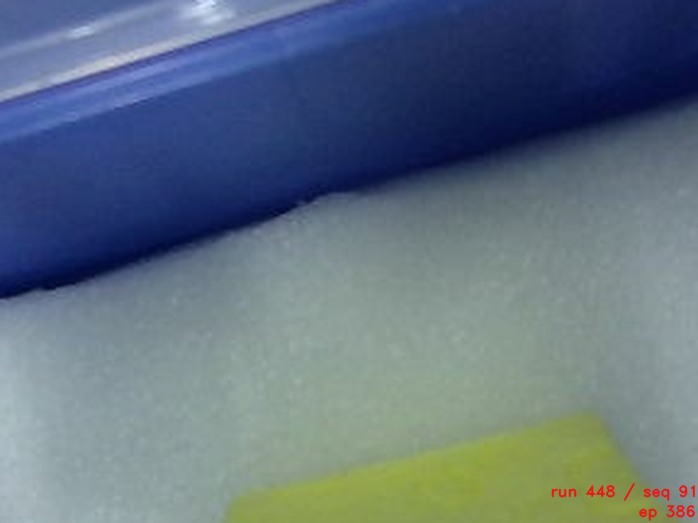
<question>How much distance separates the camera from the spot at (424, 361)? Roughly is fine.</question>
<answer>190 millimetres, roughly.</answer>
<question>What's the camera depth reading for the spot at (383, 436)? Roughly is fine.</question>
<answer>192 millimetres from the camera.</answer>
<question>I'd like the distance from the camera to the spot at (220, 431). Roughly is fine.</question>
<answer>About 192 millimetres from the camera.</answer>
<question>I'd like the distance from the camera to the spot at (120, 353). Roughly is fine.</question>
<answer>About 190 millimetres from the camera.</answer>
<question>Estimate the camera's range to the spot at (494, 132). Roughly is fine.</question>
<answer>The spot at (494, 132) sits about 187 millimetres away.</answer>
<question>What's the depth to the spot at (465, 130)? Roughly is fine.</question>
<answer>The spot at (465, 130) sits about 184 millimetres away.</answer>
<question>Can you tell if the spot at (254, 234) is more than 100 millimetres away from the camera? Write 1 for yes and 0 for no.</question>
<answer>1</answer>
